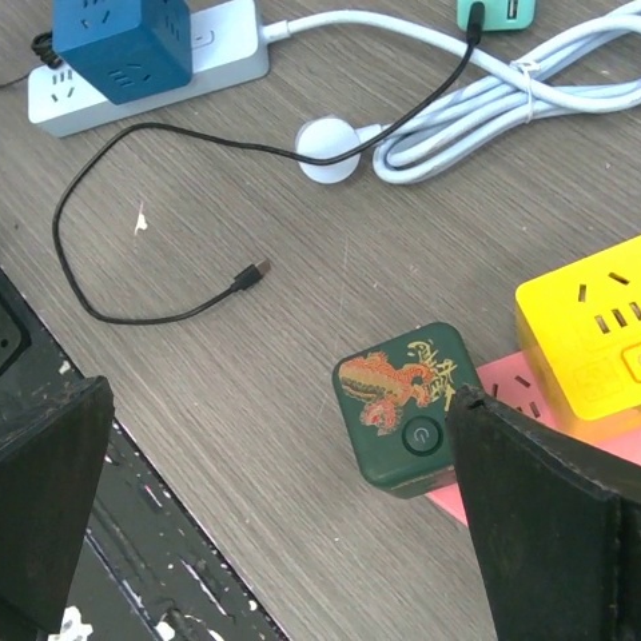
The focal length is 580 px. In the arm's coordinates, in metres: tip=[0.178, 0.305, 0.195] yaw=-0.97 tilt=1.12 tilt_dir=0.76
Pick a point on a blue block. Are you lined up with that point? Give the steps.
Blue block: at (119, 39)
Where the gripper would land if it went straight down: (350, 419)
Error right in the picture: about -0.123 m
Error up in the picture: about 0.210 m
Picture right, in the arm's axes = (cos(yaw), sin(yaw)) = (cos(-0.97), sin(-0.97)) = (0.565, -0.825)
Picture up, in the arm's axes = (-sin(yaw), cos(yaw)) = (0.825, 0.565)
Move = error right * picture right + error up * picture up = -0.123 * (0.565, -0.825) + 0.210 * (0.825, 0.565) = (0.104, 0.220) m
New position = tip + move = (0.178, 0.305) + (0.104, 0.220) = (0.282, 0.525) m
Length of the move = sqrt(0.104^2 + 0.220^2) = 0.243 m
Lined up (within 0.02 m)? 0.243 >= 0.02, so no
